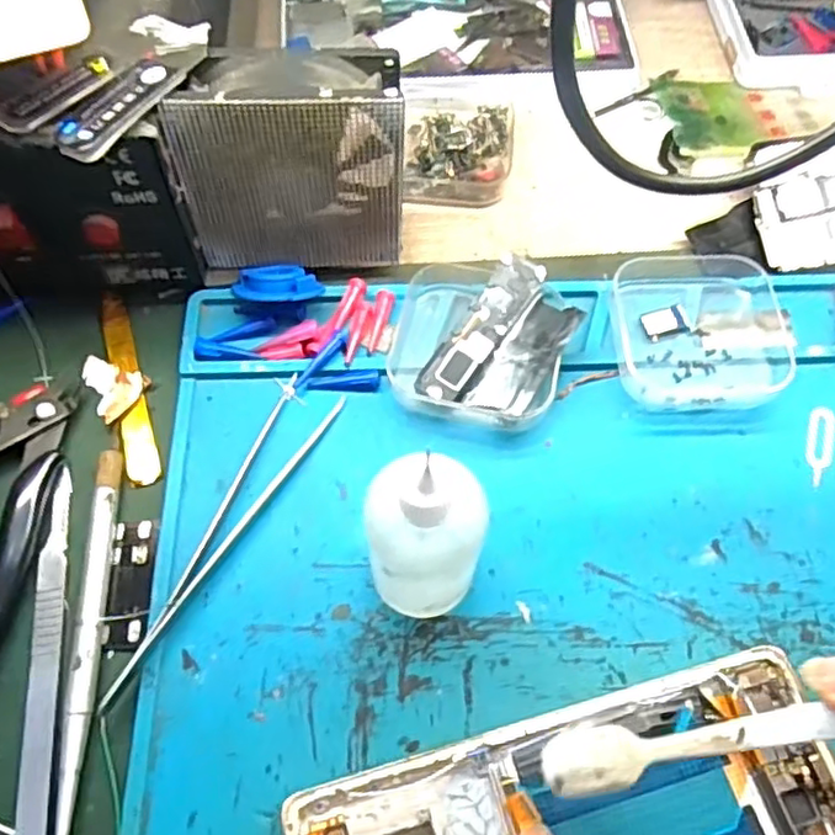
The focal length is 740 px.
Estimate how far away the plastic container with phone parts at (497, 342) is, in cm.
28.7
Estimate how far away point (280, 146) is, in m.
0.27
